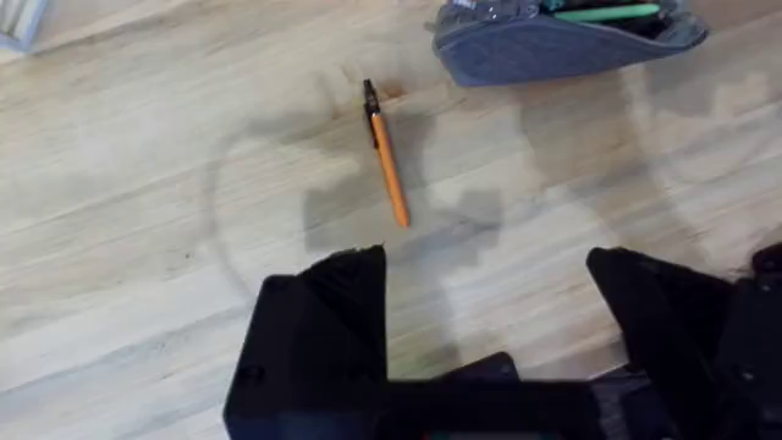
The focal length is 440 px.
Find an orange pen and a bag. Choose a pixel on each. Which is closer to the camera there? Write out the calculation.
Orange pen: at (387, 154), depth ≈ 42.8 cm
Bag: at (556, 44), depth ≈ 36.6 cm
Depths: 36.6 < 42.8
Answer: bag
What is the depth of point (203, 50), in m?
0.403
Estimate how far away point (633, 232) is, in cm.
47.8
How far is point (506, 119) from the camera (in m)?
0.445
